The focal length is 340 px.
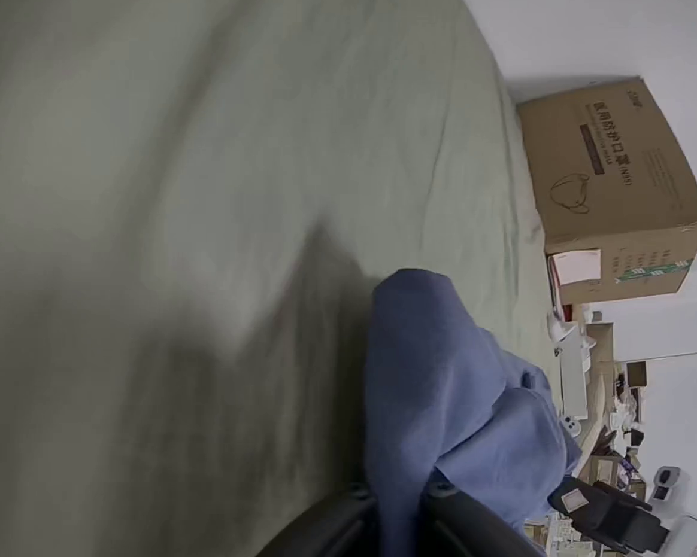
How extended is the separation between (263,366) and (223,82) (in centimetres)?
9.2

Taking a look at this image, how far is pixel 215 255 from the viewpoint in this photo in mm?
92

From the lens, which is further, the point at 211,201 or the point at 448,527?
the point at 211,201

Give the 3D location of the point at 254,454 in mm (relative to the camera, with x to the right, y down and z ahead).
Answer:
(-30, 52, 91)

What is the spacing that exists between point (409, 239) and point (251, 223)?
0.10m

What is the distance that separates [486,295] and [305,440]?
0.22 metres

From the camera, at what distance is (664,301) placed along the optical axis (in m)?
2.01

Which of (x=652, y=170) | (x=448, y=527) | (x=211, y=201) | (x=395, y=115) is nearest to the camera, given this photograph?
(x=448, y=527)

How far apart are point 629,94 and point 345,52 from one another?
121.0cm

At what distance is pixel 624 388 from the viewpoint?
2004mm

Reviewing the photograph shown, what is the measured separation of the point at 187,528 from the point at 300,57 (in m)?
0.17

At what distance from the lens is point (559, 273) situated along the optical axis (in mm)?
914

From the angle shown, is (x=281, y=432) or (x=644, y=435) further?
(x=644, y=435)

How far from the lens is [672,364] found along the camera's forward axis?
1.97m

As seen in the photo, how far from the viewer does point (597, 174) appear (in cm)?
77.4

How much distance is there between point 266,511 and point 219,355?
0.05m

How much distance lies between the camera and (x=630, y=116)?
0.75 metres

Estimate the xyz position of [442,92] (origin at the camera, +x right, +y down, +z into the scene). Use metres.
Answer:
(0.079, -0.174, 0.279)

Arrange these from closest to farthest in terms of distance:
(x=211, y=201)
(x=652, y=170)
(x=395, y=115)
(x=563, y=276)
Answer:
(x=211, y=201), (x=395, y=115), (x=652, y=170), (x=563, y=276)

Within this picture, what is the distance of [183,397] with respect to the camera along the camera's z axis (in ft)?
0.26

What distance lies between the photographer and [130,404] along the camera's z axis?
0.07 m

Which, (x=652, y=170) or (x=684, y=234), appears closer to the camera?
(x=684, y=234)

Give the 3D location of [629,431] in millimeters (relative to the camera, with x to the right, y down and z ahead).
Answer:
(2240, 1170, 1884)
